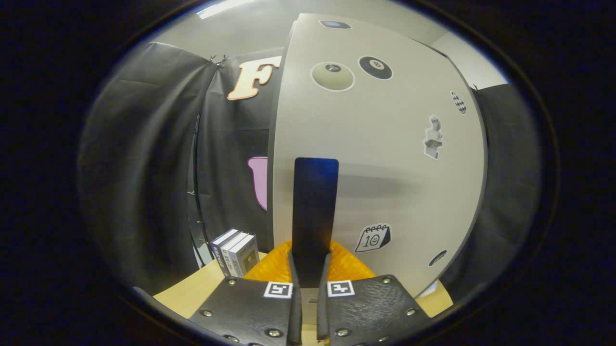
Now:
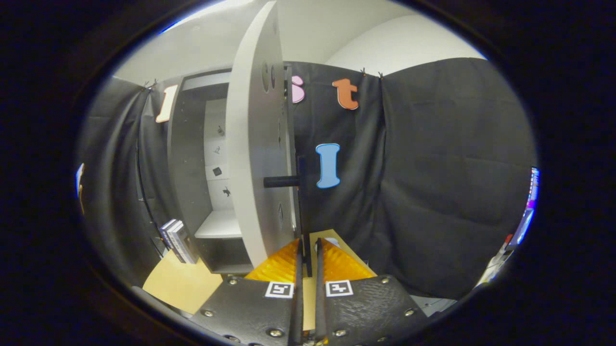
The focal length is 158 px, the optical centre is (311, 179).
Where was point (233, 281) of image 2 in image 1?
on the gripper
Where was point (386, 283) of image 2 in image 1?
on the gripper
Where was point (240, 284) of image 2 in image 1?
on the gripper
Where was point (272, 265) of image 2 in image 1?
on the gripper
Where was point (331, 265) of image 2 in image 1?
on the gripper
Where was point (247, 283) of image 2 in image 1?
on the gripper
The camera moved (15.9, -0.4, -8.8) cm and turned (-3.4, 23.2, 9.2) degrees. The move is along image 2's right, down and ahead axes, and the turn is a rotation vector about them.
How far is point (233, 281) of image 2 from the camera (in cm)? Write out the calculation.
Same point in image 1: it moves with the camera, so can't triangulate
Depth by eye: about 6.0 cm
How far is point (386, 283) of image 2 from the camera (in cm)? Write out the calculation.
Same point in image 1: it moves with the camera, so can't triangulate
Depth by eye: about 5.7 cm
